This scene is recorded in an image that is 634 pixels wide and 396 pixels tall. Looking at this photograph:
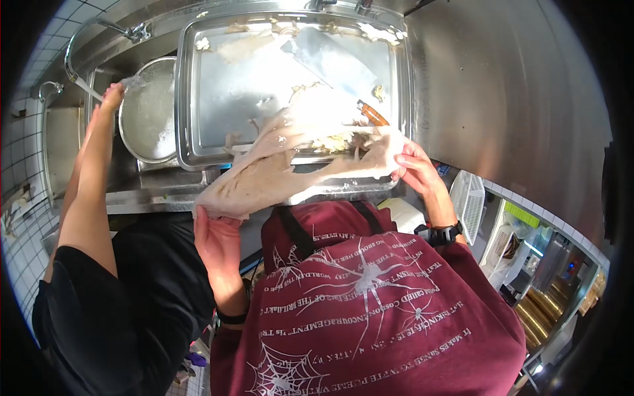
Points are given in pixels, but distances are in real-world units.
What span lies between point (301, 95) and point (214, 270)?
0.40 metres

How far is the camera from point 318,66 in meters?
0.42

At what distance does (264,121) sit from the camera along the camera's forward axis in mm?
433

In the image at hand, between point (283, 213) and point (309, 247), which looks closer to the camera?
point (309, 247)

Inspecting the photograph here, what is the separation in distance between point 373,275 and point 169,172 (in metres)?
0.84

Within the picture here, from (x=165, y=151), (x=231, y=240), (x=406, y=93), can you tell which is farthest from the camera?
(x=165, y=151)

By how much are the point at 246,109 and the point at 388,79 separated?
1.217 feet

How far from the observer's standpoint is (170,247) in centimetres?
35.2

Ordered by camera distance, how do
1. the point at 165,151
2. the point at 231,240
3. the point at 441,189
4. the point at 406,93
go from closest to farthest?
the point at 231,240, the point at 441,189, the point at 406,93, the point at 165,151

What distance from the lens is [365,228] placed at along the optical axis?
40.0cm

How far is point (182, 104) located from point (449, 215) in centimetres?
63.2

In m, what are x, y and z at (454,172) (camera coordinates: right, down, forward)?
(0.992, -0.139, 1.115)

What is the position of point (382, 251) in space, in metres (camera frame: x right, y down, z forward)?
(0.111, 0.087, 0.279)

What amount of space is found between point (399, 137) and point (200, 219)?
361 millimetres

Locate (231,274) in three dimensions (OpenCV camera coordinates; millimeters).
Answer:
(-126, 134, 298)

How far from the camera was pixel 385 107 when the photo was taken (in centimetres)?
47.0

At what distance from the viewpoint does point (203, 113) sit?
40.7 cm

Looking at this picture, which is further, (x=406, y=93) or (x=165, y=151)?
(x=165, y=151)

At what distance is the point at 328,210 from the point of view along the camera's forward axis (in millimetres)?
431

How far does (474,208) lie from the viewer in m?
1.12

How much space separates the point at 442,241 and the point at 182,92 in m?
0.66

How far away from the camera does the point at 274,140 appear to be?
1.441 feet

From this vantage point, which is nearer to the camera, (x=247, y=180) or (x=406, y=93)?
(x=247, y=180)
